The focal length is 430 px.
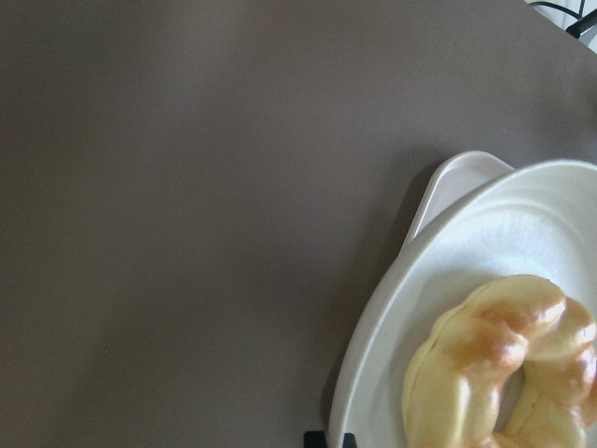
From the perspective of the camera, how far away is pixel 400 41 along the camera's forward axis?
29.5 centimetres

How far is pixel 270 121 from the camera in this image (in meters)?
0.273

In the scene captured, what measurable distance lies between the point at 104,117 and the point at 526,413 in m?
0.262

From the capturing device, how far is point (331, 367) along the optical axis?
0.968ft

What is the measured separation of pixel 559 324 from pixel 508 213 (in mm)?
52

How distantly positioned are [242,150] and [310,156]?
0.044 m

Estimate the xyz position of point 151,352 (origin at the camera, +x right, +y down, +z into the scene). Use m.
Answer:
(-0.088, 0.075, 0.260)

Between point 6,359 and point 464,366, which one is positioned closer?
point 464,366

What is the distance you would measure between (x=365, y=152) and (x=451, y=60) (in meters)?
0.094

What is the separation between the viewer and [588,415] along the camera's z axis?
7.50 inches

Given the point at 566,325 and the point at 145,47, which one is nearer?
the point at 566,325

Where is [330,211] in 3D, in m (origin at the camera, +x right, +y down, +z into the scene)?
(0.021, -0.010, 0.288)

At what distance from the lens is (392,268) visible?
179mm

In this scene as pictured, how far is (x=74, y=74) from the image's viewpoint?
0.787ft

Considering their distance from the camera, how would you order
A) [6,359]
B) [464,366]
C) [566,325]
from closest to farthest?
[464,366]
[566,325]
[6,359]

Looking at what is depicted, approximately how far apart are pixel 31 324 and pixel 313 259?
169mm

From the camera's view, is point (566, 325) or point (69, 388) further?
point (69, 388)

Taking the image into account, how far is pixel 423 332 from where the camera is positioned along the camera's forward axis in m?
0.179

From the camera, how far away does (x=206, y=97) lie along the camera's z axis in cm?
26.1

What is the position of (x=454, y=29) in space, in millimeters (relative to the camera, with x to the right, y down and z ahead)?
(110, -139, 306)

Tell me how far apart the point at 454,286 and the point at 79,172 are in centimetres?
20.6

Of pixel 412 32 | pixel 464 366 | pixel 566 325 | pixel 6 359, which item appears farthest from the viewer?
pixel 412 32

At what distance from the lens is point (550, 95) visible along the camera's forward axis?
1.095ft
